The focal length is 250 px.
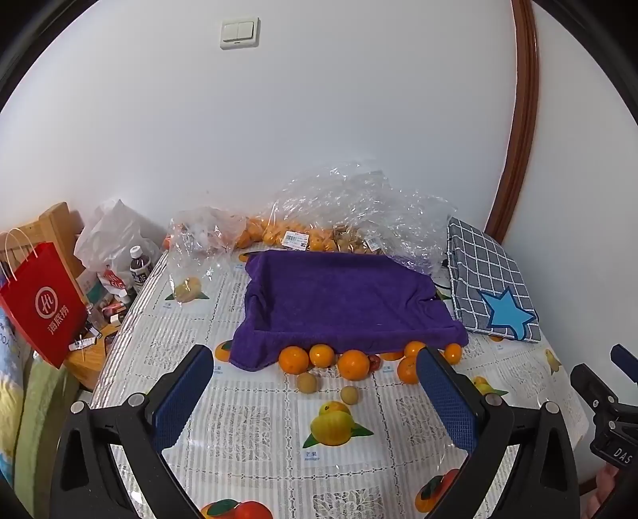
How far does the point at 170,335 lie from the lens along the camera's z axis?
0.343 meters

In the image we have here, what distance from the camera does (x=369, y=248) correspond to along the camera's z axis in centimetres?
53.9

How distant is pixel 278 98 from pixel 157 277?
0.479 meters

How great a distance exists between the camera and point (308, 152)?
539 mm

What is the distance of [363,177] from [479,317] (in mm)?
411

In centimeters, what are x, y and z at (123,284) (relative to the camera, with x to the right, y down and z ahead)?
(-52.0, 2.2, 51.2)

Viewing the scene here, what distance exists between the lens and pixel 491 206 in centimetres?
64.4

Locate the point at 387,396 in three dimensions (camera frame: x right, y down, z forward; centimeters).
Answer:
(9.9, 16.6, 30.1)

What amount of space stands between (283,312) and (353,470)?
10.56 inches

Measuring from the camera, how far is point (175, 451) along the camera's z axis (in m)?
0.204

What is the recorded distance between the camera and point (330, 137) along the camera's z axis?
1.703 feet

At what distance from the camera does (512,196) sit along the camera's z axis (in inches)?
22.10

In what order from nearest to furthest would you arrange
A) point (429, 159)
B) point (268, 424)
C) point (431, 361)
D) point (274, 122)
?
point (431, 361)
point (268, 424)
point (274, 122)
point (429, 159)

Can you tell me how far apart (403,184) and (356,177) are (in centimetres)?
14.5

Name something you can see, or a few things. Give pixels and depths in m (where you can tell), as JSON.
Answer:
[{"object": "fuzzy purple towel", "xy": [343, 300], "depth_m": 0.442}, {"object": "dark bottle", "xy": [140, 268], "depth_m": 0.467}, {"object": "small red fruit", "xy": [375, 361], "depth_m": 0.325}, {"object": "red paper bag", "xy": [44, 308]}, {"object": "flat grey checked fabric bag", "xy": [487, 276], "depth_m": 0.486}, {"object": "glossy plastic tablecloth", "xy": [247, 431], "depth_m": 0.245}]

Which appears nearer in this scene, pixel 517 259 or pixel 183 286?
pixel 183 286

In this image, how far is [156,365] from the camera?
295mm

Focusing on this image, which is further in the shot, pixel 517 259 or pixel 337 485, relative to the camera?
pixel 517 259
